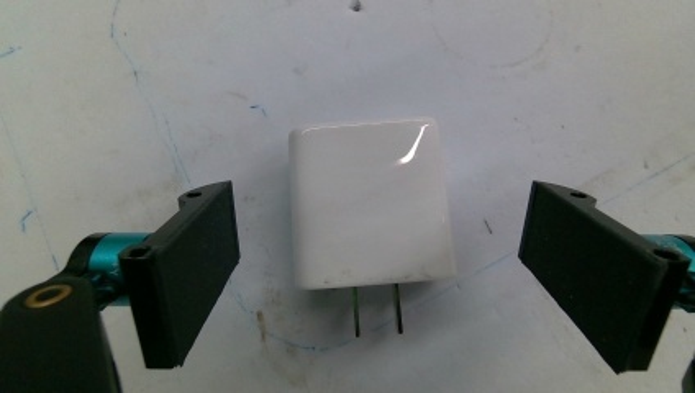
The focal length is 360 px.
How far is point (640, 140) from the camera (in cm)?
13.2
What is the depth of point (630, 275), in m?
0.068
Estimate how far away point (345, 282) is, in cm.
9.9
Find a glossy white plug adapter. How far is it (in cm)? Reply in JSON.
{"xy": [369, 207], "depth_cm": 10.2}
